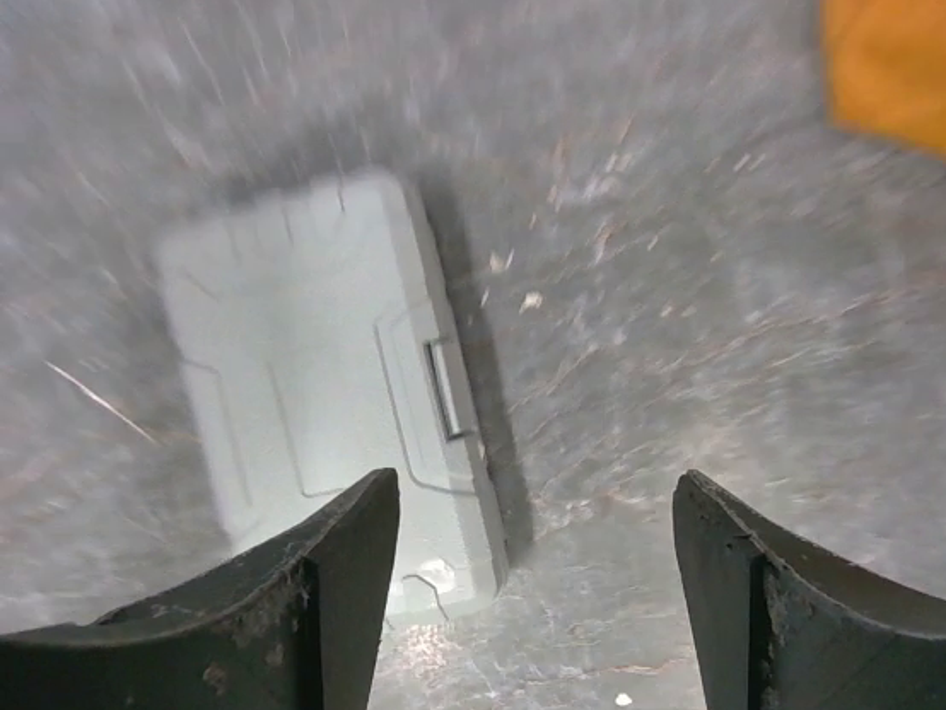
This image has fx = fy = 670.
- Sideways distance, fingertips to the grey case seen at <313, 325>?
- 94 mm left.
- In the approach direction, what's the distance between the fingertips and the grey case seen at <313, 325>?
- 128 mm.
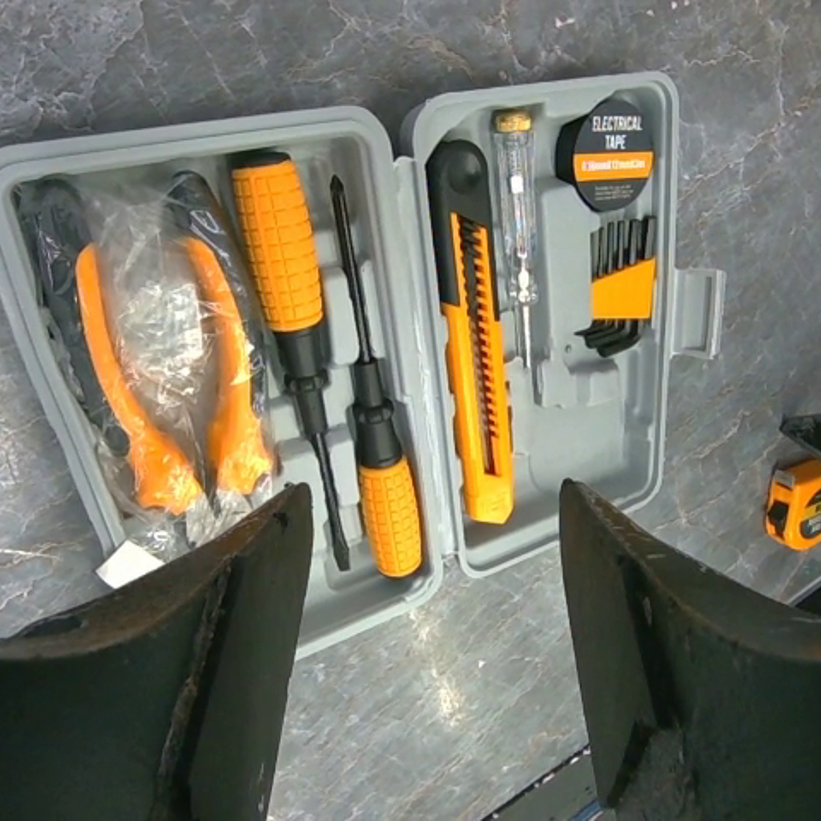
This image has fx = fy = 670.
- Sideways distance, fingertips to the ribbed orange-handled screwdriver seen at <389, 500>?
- 19 mm left.
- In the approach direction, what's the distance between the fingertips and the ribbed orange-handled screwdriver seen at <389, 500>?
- 65 mm.
